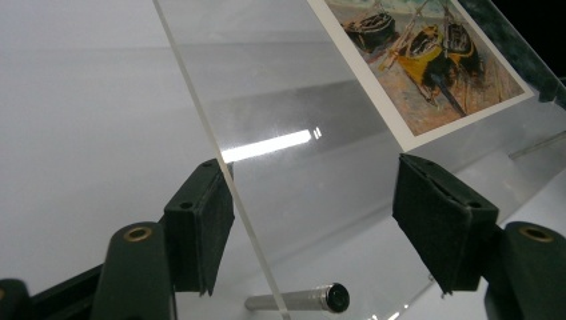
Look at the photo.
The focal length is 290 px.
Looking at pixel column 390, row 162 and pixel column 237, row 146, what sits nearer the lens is pixel column 237, row 146.
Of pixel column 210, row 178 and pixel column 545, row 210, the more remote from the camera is pixel column 545, row 210.
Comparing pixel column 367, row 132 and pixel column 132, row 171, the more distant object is pixel column 367, row 132.
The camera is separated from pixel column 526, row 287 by 0.052 m.
